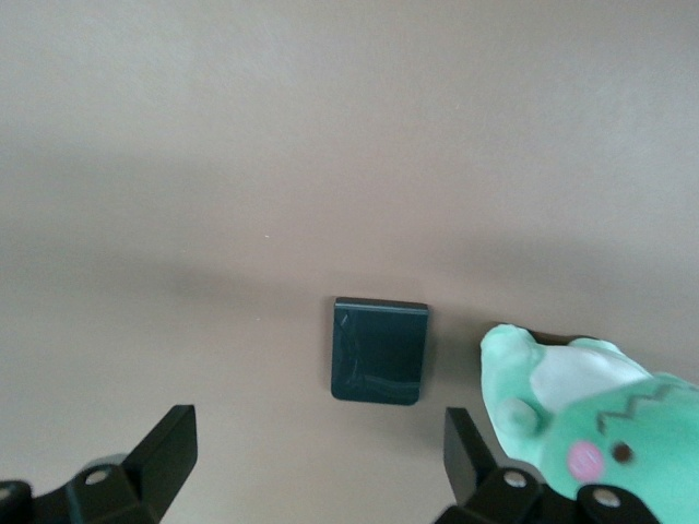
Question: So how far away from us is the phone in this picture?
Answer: Maybe 13.0 in.

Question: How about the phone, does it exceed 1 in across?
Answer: Yes

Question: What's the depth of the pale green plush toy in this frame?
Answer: It's about 8.0 in away.

